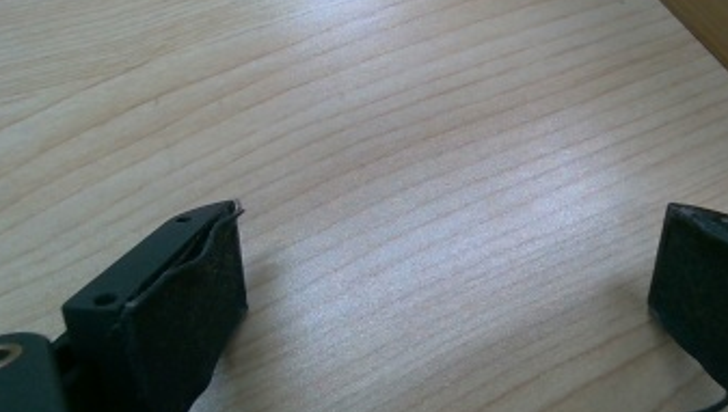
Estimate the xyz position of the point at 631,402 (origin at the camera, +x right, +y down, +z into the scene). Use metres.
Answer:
(0.053, 0.039, 0.087)

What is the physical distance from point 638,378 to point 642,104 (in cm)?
7.1

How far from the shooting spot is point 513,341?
95mm

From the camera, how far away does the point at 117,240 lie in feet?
0.371

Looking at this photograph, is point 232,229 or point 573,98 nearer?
point 232,229

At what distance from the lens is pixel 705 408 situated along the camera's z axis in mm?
84

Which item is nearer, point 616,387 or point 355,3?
point 616,387

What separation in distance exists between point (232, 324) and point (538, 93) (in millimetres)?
95

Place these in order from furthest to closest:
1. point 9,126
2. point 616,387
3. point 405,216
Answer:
point 9,126
point 405,216
point 616,387

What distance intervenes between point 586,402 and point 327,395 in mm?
51

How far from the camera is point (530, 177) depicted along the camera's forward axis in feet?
0.366

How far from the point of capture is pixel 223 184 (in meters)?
0.118

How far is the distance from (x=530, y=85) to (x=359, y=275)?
6.9 centimetres

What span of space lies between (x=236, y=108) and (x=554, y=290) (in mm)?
92

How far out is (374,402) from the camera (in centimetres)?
9.2

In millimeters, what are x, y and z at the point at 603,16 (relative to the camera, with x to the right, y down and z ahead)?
(70, -56, 133)

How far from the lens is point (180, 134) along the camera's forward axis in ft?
0.411

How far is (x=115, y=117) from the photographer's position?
0.129 meters

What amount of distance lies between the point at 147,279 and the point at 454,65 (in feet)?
0.315

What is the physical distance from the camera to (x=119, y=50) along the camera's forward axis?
0.140 meters

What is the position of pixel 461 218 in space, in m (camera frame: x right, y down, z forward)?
(0.023, 0.003, 0.108)

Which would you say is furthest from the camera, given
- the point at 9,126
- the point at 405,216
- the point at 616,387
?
the point at 9,126
